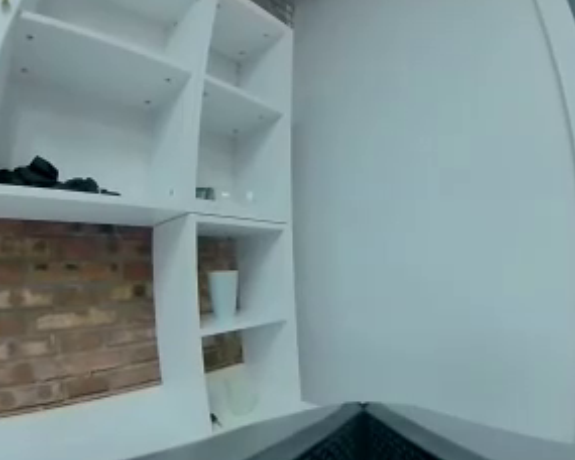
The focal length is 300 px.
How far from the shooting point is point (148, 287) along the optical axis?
2.930 ft

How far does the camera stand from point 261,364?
0.890 meters

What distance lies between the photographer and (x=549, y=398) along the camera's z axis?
56.3 cm

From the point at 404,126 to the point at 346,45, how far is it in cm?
52.6

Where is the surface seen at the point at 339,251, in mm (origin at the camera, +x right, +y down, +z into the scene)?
(194, 79, 1130)

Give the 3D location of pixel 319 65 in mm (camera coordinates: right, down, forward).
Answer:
(118, -750, 1314)

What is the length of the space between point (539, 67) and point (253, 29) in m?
0.913

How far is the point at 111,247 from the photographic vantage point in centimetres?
83.6

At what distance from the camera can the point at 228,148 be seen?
105.3 cm

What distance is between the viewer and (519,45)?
2.352ft

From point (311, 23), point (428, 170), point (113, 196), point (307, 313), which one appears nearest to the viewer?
point (113, 196)

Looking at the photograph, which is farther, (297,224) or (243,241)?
(297,224)

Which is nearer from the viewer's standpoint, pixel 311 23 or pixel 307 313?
pixel 307 313

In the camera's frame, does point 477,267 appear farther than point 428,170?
No

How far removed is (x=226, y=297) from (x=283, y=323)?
171mm

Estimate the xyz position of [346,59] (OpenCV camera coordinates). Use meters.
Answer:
(0.218, -0.733, 1.209)

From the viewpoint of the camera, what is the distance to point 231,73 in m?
1.088

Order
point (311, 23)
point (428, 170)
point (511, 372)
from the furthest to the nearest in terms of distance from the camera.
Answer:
point (311, 23) > point (428, 170) > point (511, 372)

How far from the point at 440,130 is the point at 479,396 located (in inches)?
34.30

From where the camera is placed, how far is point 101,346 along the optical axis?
77.1cm

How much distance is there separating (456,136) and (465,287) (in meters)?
0.487

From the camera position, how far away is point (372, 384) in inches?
38.57

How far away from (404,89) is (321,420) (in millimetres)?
1147
